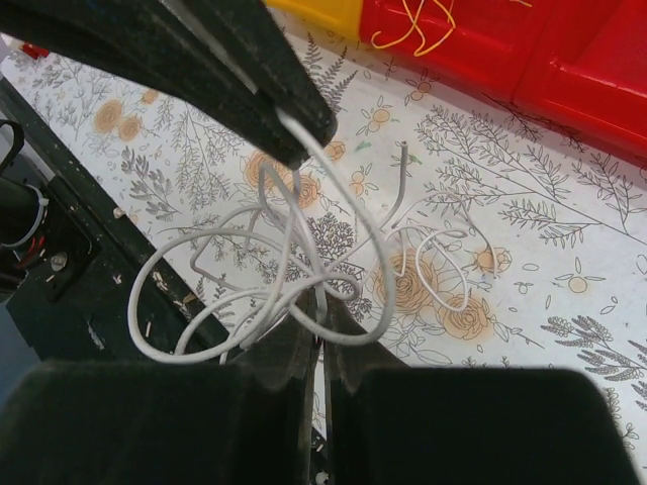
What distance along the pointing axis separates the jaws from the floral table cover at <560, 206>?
9.0 cm.
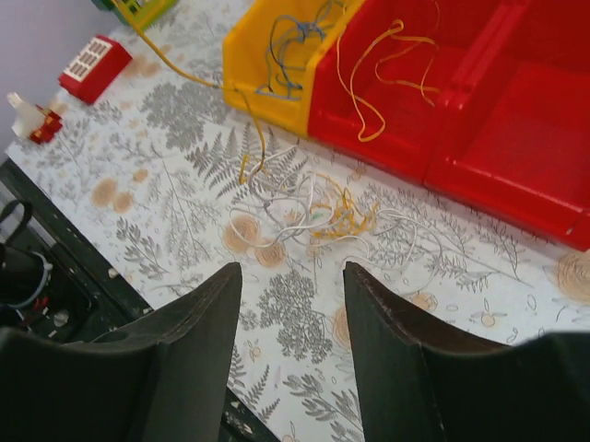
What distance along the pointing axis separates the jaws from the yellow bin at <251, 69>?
31.0 cm.
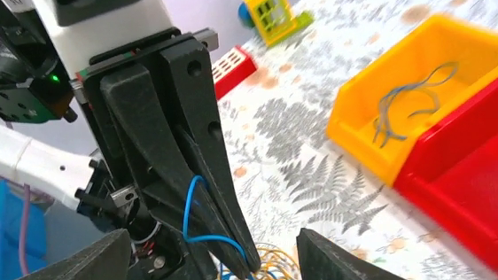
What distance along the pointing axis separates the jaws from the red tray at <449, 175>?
18.0 cm.
